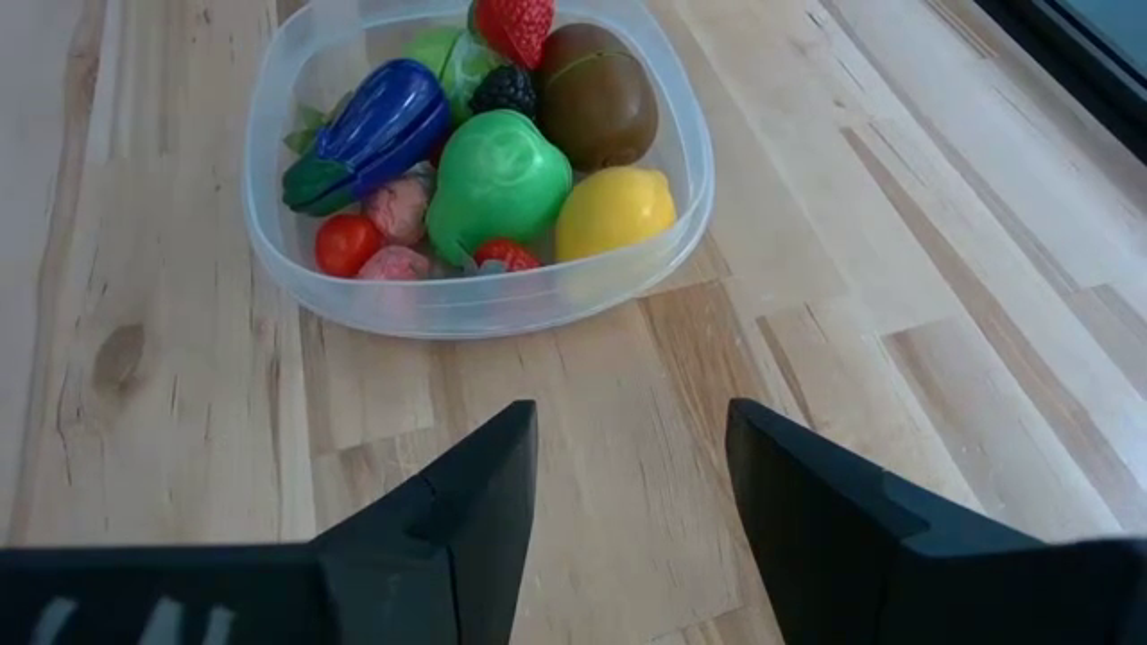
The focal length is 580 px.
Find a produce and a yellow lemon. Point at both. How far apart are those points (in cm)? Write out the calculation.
Produce: pixel (595, 88), depth: about 22.6 cm
Yellow lemon: pixel (619, 208), depth: about 20.6 cm
Difference in the image plane: about 5.2 cm
Depth difference = 22.6 - 20.6 = 2.0 cm
Total distance = sqrt(difference in the image plane^2 + depth difference^2) = sqrt(5.2^2 + 2.0^2) = 5.6 cm
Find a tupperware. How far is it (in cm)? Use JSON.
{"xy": [511, 303], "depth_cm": 20.6}
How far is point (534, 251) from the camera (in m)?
0.226
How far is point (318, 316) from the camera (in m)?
0.229
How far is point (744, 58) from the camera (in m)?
0.317
